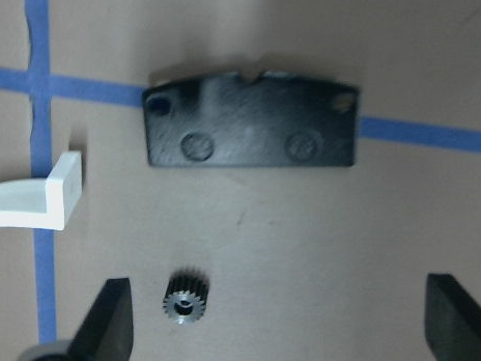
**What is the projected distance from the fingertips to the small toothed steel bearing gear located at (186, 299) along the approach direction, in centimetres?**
Looks like 6.9 cm.

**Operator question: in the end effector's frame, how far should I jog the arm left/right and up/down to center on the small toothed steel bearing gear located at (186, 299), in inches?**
Move the gripper 1.5 in to the left and 1.6 in down.

